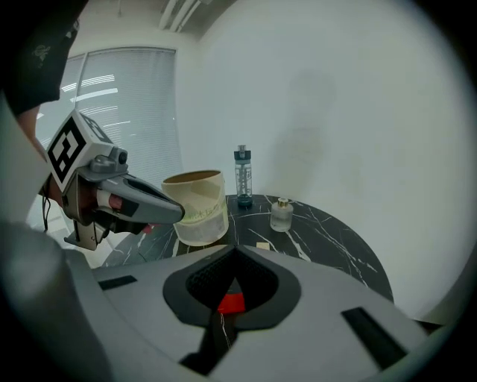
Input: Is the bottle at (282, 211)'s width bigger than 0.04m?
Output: Yes.
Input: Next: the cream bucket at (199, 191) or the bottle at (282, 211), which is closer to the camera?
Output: The cream bucket.
